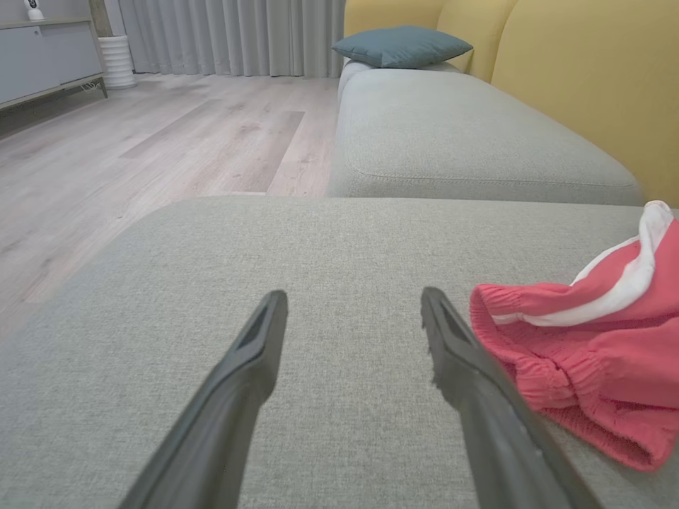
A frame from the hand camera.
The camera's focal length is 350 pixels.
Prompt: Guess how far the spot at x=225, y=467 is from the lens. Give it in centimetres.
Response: approx. 6.0 cm

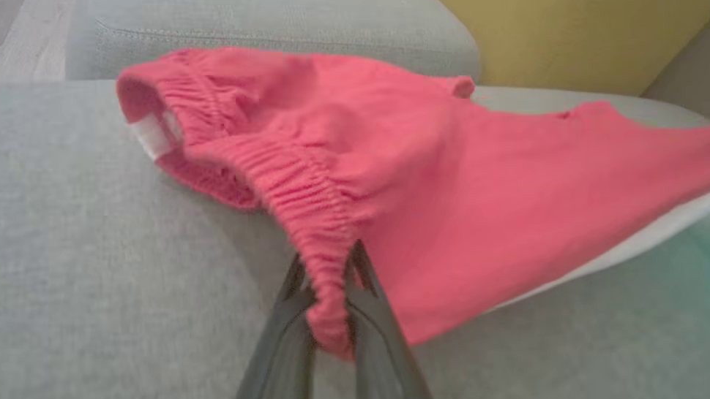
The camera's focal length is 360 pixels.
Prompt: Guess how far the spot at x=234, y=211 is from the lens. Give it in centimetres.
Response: approx. 16.8 cm

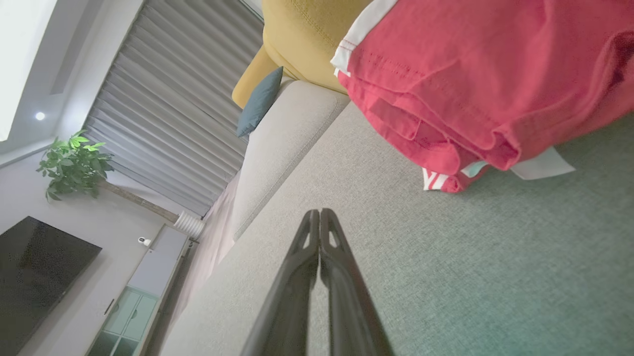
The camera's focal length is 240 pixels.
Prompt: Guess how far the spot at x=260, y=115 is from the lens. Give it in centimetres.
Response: approx. 164.0 cm

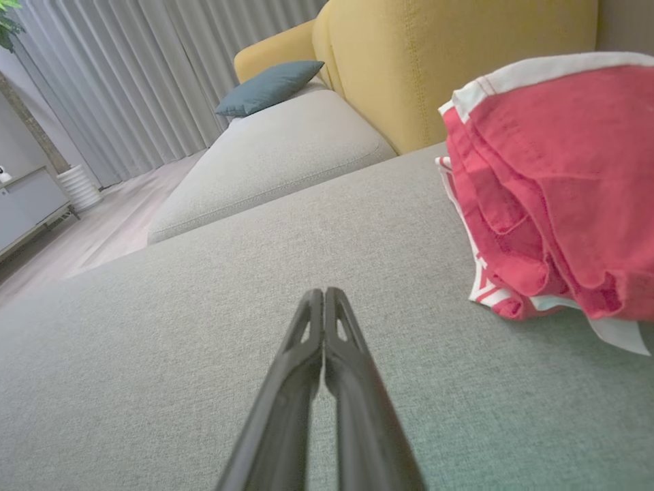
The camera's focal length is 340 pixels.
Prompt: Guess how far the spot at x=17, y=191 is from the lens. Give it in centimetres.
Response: approx. 236.0 cm

